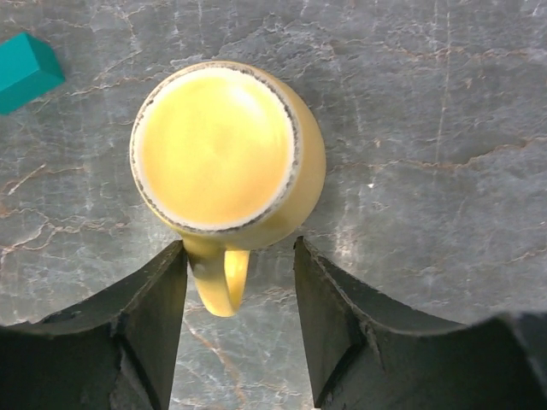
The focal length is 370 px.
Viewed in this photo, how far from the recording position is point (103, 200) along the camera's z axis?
0.226 metres

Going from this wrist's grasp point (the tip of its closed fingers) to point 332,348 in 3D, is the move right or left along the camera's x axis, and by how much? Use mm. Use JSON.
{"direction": "right", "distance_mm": 27}

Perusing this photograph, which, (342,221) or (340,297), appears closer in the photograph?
(340,297)

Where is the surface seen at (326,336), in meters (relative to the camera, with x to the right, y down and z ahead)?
(0.013, 0.032, 0.090)

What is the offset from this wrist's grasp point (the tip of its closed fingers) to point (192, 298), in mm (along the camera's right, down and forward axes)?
(-36, 40, 74)

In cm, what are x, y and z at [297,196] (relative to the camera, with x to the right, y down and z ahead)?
(0.7, -0.3, 12.2)

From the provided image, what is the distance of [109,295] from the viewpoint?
0.280ft

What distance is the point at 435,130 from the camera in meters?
0.212

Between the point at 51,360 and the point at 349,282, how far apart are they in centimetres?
7.4

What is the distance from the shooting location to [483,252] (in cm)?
21.1

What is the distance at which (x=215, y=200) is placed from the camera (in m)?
0.116

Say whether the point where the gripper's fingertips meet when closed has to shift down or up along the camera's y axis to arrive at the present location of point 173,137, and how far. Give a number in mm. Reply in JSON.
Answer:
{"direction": "up", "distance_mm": 39}

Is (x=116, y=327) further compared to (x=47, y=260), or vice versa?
(x=47, y=260)

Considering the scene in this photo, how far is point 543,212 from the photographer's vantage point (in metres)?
0.209

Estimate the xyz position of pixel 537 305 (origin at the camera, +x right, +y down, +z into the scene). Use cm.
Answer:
(14.2, 5.4, 21.0)

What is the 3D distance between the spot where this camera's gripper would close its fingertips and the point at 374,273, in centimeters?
10.0

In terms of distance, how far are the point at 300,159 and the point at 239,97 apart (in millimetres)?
27

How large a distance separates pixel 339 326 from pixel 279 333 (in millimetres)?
151

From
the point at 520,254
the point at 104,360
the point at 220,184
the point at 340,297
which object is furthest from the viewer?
the point at 520,254

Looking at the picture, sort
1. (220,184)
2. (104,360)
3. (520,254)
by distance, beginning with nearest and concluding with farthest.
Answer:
(104,360) → (220,184) → (520,254)

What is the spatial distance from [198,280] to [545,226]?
18.7cm

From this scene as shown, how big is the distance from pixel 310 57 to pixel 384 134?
61 millimetres

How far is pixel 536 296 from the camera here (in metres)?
0.210

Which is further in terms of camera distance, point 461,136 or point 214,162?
point 461,136

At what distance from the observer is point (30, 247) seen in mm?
230

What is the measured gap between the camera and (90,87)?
225 mm

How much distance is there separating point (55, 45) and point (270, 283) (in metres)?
0.203
